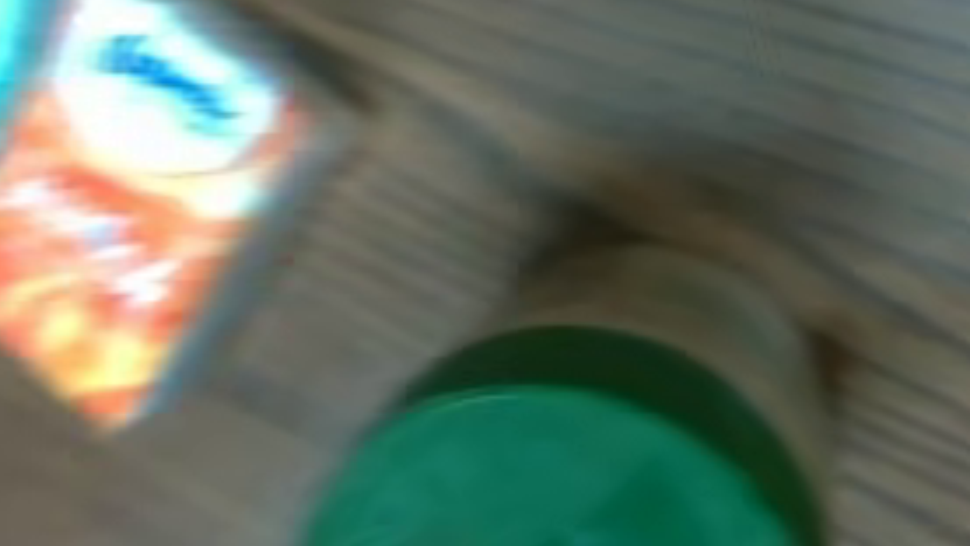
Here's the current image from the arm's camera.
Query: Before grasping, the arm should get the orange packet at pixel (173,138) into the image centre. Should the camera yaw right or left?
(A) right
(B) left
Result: (B)
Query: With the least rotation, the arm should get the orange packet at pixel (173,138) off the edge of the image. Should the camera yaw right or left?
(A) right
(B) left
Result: (A)
